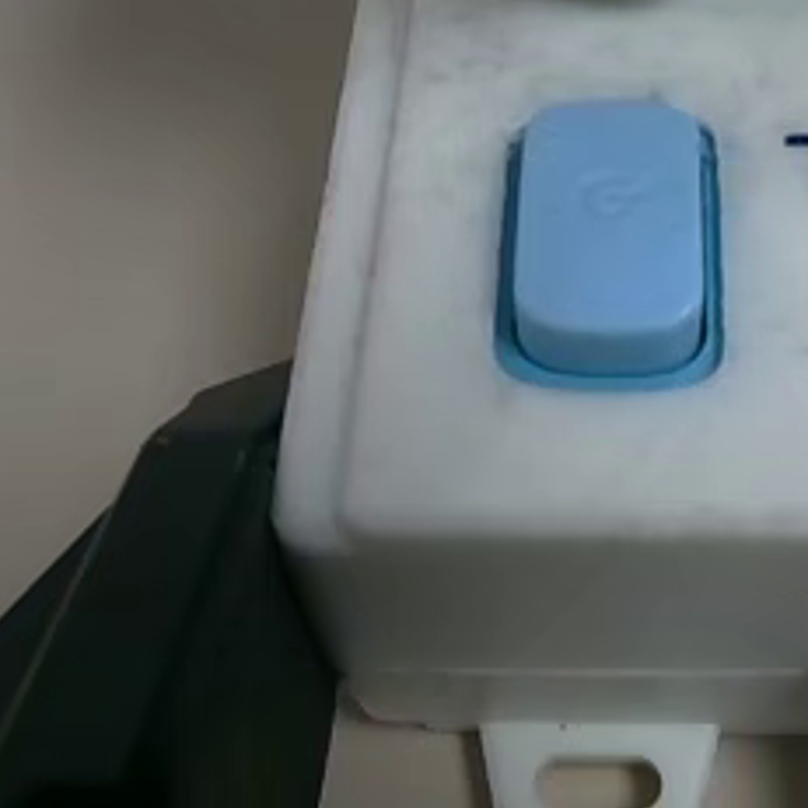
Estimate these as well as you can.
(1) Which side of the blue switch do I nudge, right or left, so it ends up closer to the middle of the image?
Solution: right
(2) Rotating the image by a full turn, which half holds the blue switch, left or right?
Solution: right
